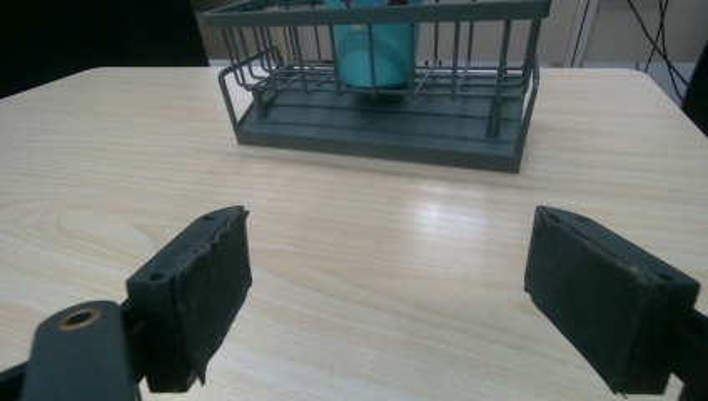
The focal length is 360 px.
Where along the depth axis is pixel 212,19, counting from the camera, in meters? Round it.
0.26 meters
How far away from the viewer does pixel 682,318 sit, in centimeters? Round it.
6 centimeters
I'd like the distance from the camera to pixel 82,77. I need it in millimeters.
568 millimeters
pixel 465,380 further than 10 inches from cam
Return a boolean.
false
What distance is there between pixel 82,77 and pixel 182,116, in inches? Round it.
12 inches
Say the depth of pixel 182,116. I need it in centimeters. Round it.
39 centimeters
